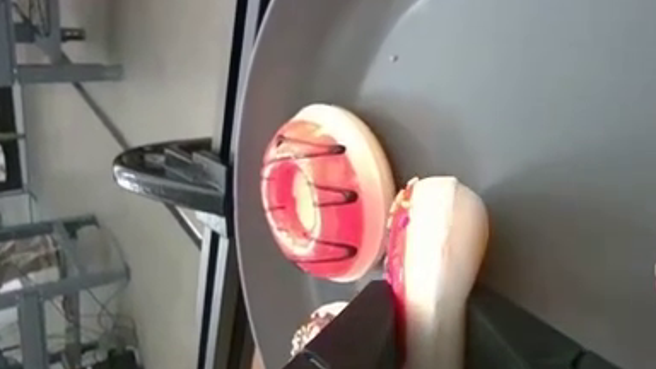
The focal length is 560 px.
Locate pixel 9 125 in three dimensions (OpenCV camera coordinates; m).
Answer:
(-2.856, -0.521, 5.326)

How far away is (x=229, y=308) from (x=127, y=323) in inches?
144.91

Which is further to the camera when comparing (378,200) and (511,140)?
(378,200)

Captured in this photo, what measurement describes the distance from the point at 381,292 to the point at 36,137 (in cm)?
529.4

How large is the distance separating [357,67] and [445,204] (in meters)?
0.062

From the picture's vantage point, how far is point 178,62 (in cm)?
236.0

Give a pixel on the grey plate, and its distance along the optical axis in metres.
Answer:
(574, 65), 0.101 metres

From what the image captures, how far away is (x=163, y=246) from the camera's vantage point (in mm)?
2896

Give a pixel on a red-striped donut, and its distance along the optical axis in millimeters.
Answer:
(323, 192), 146 millimeters

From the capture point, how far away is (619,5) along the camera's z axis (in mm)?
93

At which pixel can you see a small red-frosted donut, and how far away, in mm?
(434, 291), 92 mm

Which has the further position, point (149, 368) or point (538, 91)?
point (149, 368)

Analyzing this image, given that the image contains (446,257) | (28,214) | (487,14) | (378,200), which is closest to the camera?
(446,257)

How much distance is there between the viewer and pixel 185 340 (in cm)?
286.4

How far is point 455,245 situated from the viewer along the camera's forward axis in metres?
0.095

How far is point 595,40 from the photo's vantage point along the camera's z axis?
0.318 feet

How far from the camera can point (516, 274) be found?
0.120 metres

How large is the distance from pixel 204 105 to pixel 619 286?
87.54 inches

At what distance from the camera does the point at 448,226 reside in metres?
0.096

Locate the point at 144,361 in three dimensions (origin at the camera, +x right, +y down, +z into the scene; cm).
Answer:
(-112.7, 109.7, 349.5)
